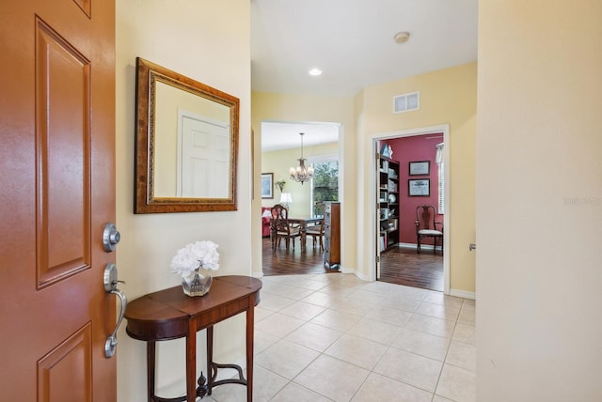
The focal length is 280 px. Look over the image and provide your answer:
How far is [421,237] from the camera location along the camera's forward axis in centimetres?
650

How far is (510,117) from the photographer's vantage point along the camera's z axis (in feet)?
3.44

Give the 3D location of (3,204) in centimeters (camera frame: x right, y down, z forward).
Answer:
(-54, 1, 51)

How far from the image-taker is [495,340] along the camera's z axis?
110 centimetres

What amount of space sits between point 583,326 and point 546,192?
0.43 metres

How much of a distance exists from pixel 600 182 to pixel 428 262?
482 centimetres

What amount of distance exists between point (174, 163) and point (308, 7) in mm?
1834

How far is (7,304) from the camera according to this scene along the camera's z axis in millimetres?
501

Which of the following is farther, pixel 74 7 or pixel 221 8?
pixel 221 8

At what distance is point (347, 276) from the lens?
4.32 meters

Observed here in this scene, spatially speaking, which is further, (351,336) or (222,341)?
(351,336)

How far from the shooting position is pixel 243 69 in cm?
198

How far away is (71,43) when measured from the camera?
71 cm

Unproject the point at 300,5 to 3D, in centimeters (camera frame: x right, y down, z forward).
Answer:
(0, -166, 235)

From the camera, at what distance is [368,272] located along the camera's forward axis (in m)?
4.11

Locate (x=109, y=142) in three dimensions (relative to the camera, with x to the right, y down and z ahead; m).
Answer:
(-0.63, -0.19, 0.91)

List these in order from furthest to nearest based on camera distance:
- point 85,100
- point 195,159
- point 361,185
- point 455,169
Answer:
1. point 361,185
2. point 455,169
3. point 195,159
4. point 85,100

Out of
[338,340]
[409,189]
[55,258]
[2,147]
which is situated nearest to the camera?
[2,147]

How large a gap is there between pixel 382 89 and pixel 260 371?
146 inches

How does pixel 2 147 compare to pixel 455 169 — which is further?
pixel 455 169

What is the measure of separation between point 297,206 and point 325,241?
12.6ft

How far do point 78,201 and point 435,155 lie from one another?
6996mm

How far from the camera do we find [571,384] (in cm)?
90
